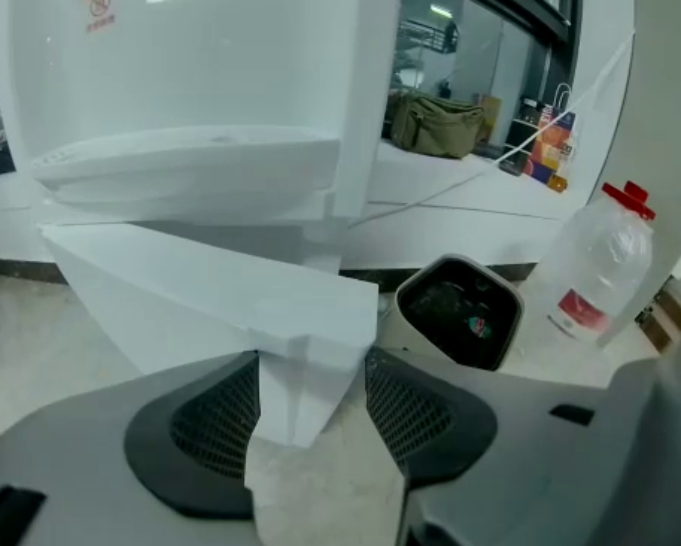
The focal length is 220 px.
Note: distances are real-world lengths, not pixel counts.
how far apart the spot at pixel (106, 276) and the spot at pixel (160, 172)
Answer:
0.082 m.
If I drew a straight line from the spot at pixel (318, 258) to the spot at pixel (438, 190), how long would it be?
Answer:
0.404 m.
What is the direct line distance between the spot at pixel (276, 218) and the spot at pixel (485, 324)?
Answer:
0.470 m.
How do the spot at pixel (312, 409) and the spot at pixel (160, 172) compare, which is closer to the camera?
Answer:
The spot at pixel (160, 172).
What distance separates the spot at pixel (318, 258) from the camera?
Answer:
0.236 m.
From where the camera sits, does the spot at pixel (438, 190) lie nearer than the spot at pixel (276, 218)?
Answer:
No.
